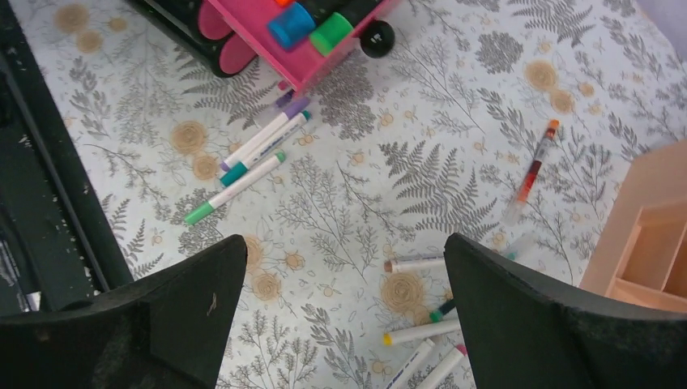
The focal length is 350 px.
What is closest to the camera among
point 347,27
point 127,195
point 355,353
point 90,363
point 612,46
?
point 90,363

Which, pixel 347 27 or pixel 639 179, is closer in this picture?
pixel 347 27

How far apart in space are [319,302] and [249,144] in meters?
0.185

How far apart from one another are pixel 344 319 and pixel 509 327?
11.34 inches

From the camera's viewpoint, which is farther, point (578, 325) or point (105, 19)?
point (105, 19)

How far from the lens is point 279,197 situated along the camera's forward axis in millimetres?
384

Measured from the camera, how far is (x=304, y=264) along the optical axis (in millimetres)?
370

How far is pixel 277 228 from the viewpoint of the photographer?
1.236ft

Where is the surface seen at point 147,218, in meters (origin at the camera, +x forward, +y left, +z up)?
(0.373, 0.214, -0.021)

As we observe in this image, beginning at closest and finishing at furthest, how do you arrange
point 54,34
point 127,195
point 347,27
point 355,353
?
point 347,27 → point 355,353 → point 127,195 → point 54,34

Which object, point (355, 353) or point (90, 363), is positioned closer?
point (90, 363)

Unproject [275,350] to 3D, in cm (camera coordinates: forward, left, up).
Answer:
(35.1, 7.2, -15.3)

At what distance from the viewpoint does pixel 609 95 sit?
1.404ft

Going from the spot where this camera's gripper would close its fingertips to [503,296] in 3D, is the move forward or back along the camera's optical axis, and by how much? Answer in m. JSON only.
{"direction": "back", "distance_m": 0.055}

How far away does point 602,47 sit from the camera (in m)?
0.442

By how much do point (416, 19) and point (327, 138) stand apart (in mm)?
195

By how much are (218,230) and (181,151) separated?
10.1 cm

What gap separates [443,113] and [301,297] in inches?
10.39

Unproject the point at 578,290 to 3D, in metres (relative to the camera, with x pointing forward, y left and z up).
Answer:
(0.084, -0.056, -0.022)

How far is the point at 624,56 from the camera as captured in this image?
441 mm

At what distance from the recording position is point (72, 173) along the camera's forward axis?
382mm

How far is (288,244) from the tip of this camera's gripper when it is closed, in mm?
235

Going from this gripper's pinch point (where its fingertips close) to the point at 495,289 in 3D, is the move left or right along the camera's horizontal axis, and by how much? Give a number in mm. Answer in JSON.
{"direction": "right", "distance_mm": 43}

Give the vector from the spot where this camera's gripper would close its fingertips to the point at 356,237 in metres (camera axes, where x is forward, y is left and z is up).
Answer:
(0.229, -0.011, -0.024)

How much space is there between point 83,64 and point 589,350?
20.79 inches

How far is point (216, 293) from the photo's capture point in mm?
115

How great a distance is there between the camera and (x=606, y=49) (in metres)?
0.442
